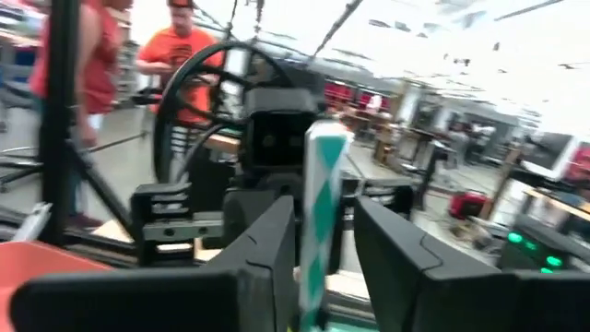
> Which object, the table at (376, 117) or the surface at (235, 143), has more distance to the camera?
It would be the table at (376, 117).
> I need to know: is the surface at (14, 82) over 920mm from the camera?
yes
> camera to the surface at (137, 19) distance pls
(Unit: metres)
Estimated at 4.487m.
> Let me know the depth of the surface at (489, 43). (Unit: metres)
About 4.798m from the camera.
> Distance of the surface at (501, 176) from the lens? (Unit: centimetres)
378.6cm from the camera.
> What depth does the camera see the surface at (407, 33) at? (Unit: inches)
Somewhere near 199.5in.
